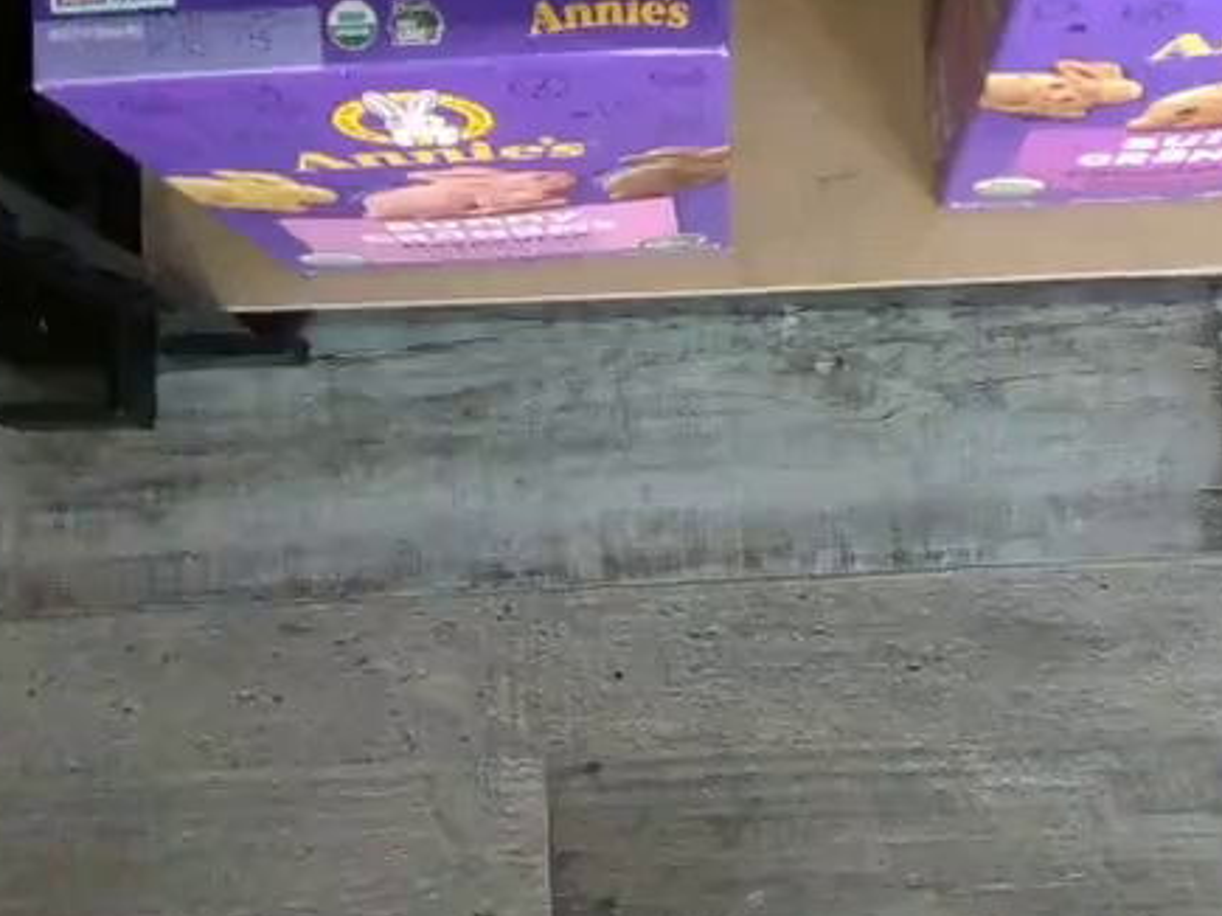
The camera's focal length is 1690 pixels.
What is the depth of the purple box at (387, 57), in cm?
33.1
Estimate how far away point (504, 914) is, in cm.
57.6
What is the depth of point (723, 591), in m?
0.585
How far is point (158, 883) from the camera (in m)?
0.583
